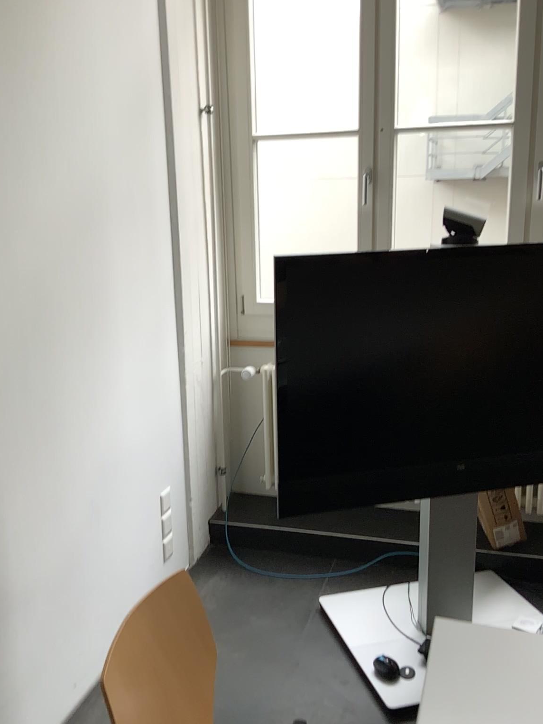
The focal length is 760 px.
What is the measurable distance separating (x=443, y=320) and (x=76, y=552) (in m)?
1.38

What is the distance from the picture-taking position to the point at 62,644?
2320mm

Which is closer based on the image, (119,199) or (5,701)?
(5,701)

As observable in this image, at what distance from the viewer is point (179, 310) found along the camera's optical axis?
306cm

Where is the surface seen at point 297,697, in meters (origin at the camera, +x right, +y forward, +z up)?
(0.08, 2.39, -1.07)

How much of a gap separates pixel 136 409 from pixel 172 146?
1.03 meters

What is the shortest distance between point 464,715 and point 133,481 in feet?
5.58

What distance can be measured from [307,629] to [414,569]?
586mm

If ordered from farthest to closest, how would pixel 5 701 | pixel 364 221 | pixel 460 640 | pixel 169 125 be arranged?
pixel 364 221 > pixel 169 125 > pixel 5 701 > pixel 460 640

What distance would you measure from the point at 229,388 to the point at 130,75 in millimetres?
1543

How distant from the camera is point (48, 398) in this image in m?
2.18

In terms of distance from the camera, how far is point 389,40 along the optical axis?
10.1ft

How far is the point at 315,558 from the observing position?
325cm

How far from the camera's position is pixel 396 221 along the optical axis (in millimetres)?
3240

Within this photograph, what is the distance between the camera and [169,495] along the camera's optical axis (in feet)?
9.76

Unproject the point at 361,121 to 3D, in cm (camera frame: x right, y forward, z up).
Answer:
(38, 319, 101)

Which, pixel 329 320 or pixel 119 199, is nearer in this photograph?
pixel 329 320

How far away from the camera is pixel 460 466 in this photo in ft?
8.47

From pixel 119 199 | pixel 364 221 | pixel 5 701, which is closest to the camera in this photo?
pixel 5 701

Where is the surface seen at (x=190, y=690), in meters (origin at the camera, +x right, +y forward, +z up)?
(-0.16, 1.51, -0.66)

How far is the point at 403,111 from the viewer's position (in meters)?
3.15

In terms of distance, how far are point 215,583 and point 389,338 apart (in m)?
1.33

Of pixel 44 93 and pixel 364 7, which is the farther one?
pixel 364 7
